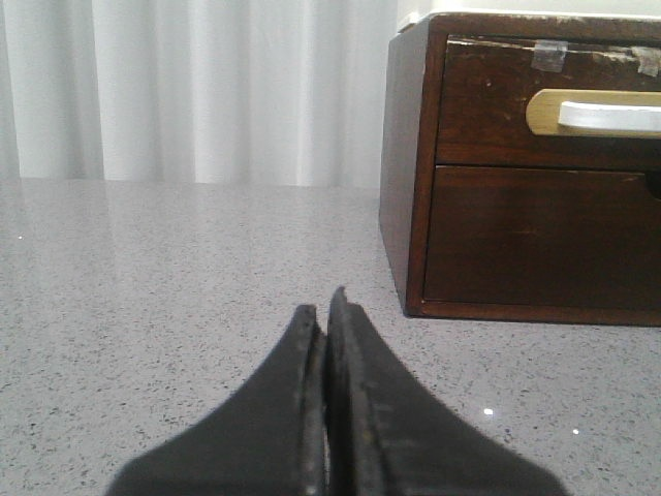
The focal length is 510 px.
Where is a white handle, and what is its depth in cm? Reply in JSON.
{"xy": [586, 116], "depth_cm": 30.5}
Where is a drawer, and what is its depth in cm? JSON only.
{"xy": [522, 237], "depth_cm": 35.4}
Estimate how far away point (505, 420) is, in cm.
26.8
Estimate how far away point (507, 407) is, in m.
0.279
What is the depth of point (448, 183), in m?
0.345
